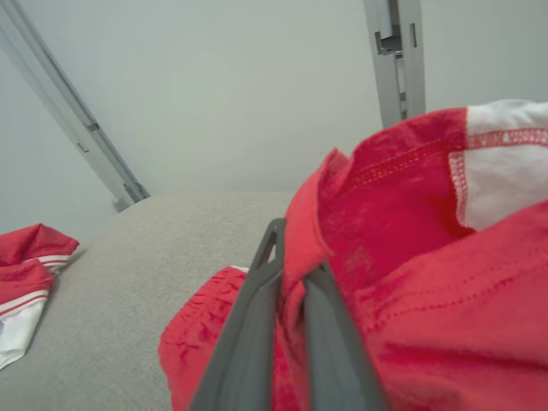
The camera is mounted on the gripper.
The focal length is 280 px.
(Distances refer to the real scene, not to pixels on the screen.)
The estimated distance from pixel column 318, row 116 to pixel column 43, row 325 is 566 mm.
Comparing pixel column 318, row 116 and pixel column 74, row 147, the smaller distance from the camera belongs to pixel column 318, row 116.
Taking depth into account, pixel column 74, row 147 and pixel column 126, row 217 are 576 mm apart.
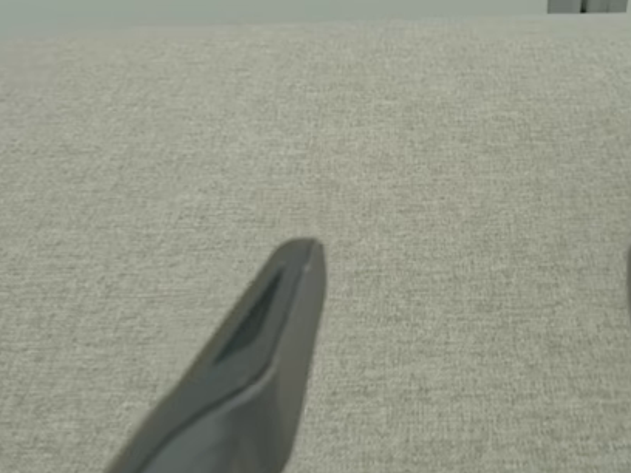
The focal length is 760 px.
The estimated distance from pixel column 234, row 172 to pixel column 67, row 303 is 76 mm.
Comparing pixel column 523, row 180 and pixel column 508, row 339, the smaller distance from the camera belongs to pixel column 508, row 339.
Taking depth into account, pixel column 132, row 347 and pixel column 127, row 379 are 11 mm apart.
